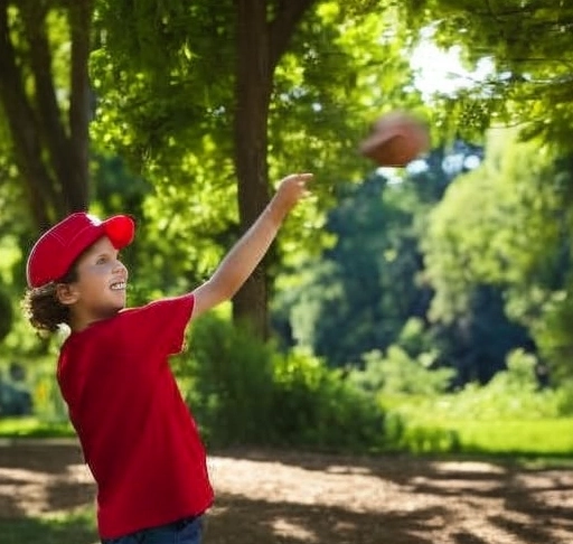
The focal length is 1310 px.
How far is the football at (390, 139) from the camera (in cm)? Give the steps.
Edge pixels: (360, 143), (429, 143)
True size ≈ 21.9 cm
Size in the image = 429 − 360 = 69 px
Depth = focal length × true size ÷ size in the image = 1310 × 21.9 ÷ 69 = 415.8 cm
